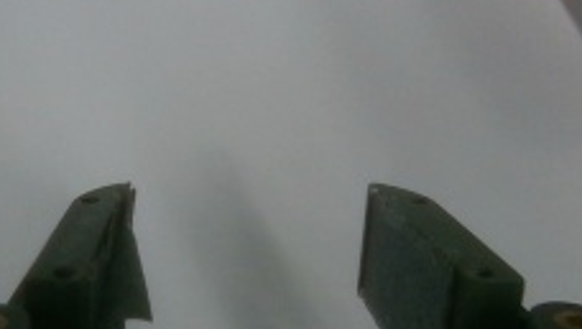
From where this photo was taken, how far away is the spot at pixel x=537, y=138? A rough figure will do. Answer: approx. 17 centimetres
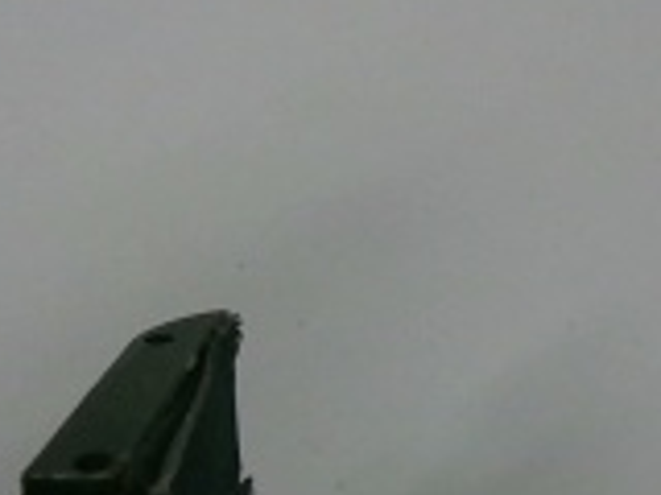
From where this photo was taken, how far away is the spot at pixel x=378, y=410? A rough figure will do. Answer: approx. 16 centimetres
